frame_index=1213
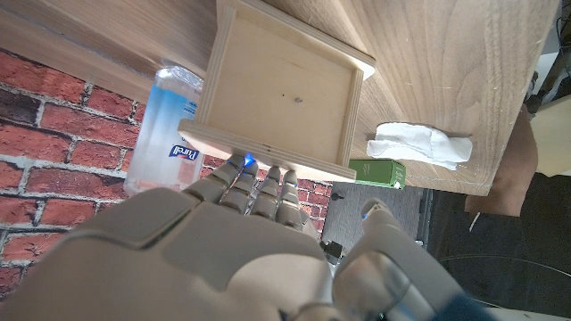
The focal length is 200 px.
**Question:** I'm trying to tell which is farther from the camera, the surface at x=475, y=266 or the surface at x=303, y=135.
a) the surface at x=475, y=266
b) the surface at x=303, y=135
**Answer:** a

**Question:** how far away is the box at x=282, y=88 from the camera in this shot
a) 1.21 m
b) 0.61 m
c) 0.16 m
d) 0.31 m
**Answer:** c

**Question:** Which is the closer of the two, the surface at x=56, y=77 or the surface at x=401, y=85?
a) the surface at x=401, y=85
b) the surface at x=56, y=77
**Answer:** a

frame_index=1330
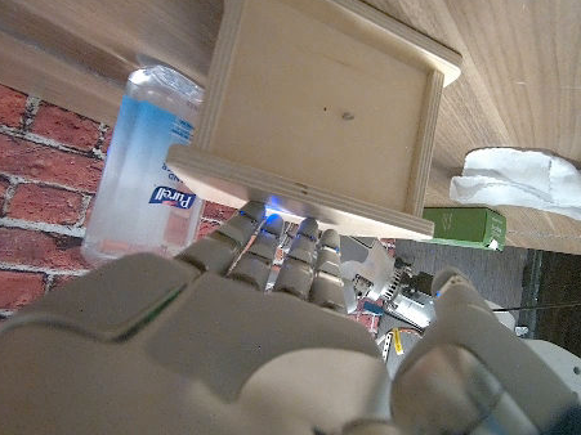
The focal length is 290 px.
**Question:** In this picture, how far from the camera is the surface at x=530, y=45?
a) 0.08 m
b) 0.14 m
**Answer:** b

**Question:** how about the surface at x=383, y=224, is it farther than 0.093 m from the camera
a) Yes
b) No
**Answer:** a

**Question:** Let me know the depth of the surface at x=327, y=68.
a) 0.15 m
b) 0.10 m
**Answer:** a

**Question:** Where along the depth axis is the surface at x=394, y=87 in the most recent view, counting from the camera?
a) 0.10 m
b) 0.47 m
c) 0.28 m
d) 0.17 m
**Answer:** d

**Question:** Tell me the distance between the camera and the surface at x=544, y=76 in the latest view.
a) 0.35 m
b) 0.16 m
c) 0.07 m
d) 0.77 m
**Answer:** b

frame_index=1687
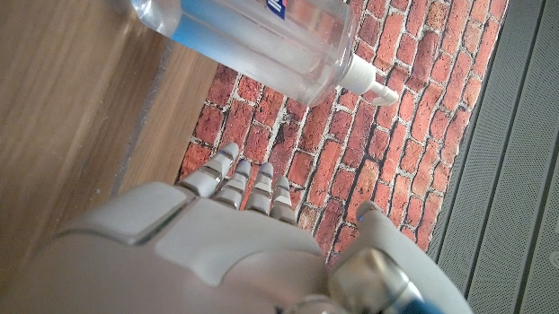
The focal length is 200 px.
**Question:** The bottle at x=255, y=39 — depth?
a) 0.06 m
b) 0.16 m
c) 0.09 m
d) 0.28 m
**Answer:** b

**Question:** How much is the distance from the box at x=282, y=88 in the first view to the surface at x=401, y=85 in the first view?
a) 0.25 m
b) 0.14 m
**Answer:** b

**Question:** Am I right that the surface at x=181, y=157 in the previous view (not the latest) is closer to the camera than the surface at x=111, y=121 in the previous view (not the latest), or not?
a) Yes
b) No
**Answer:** a

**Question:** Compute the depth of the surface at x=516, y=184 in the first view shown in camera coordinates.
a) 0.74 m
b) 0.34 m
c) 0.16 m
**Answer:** a

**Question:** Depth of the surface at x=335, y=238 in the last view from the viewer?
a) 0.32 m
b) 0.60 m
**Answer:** b

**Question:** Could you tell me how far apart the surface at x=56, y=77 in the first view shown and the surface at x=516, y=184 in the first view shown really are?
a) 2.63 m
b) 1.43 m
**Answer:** b

